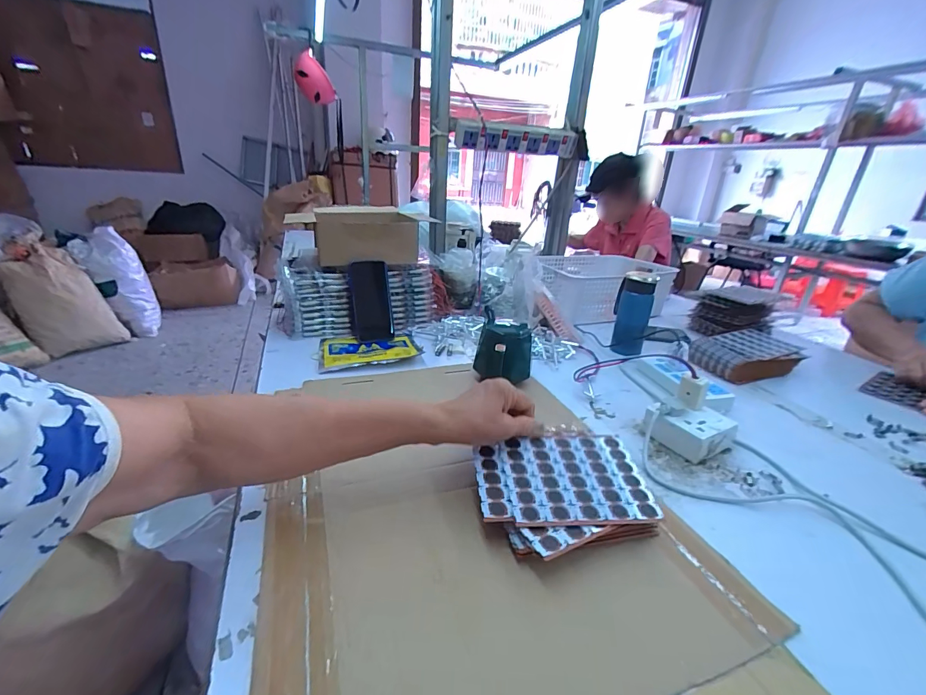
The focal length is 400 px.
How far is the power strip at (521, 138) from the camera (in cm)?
102.8
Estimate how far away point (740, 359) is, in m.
0.793
